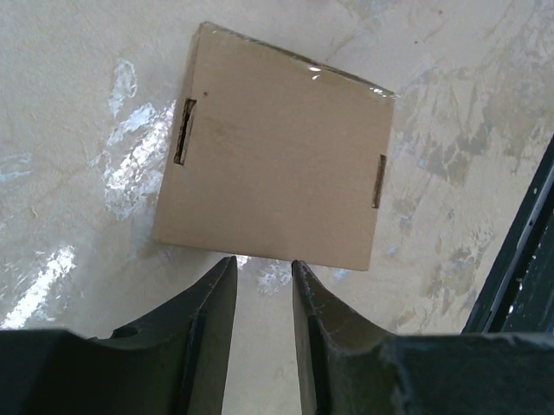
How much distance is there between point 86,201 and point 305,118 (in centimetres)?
13.0

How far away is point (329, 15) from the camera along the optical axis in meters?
0.24

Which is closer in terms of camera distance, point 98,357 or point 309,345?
point 98,357

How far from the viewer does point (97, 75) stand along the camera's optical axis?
18.8 cm

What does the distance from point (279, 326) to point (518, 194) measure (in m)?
0.27

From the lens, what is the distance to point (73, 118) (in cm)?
18.5

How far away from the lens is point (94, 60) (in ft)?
0.61

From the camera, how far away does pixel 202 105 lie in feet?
0.49

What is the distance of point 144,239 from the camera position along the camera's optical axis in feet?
0.66

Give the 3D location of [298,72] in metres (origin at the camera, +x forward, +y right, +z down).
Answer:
(0.167, 0.008, -0.069)

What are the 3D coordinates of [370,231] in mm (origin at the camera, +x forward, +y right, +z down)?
(184, 48, 11)

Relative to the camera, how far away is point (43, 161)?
0.18 meters

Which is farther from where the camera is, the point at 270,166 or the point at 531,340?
the point at 270,166

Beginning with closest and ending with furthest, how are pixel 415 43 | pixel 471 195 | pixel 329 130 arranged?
1. pixel 329 130
2. pixel 415 43
3. pixel 471 195

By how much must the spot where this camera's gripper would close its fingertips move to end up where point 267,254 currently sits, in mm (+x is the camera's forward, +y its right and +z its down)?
(15, 1, -3)

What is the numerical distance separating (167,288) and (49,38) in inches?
6.02

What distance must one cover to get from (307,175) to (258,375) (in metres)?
0.14

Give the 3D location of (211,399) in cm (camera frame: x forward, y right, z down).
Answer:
(9.4, -2.0, 5.3)

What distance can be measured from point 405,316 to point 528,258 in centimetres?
15.6

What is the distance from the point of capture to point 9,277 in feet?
0.58

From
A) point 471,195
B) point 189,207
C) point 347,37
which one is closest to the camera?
point 189,207

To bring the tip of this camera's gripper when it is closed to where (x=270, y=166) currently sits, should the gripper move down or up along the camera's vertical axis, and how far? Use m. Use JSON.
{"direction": "up", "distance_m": 0.046}

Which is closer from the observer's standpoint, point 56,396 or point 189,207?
point 56,396

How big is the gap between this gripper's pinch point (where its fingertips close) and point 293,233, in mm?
27

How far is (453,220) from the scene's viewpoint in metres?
0.29

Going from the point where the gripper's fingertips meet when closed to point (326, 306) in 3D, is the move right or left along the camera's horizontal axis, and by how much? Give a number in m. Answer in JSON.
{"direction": "right", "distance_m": 0.020}

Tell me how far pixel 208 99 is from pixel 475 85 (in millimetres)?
260
